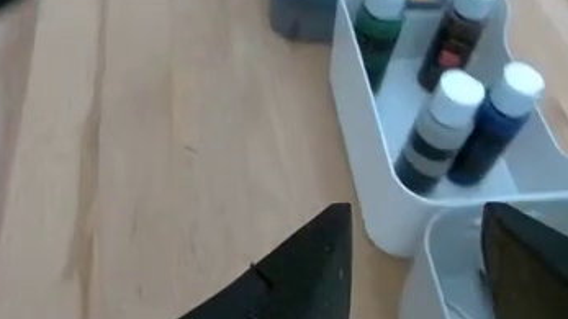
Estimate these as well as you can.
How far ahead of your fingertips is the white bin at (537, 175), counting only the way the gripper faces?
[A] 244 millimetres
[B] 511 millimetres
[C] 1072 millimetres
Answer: [A] 244 millimetres
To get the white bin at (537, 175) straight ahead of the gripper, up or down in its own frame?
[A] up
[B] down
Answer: [B] down
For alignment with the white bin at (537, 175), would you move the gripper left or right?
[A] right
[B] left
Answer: [A] right
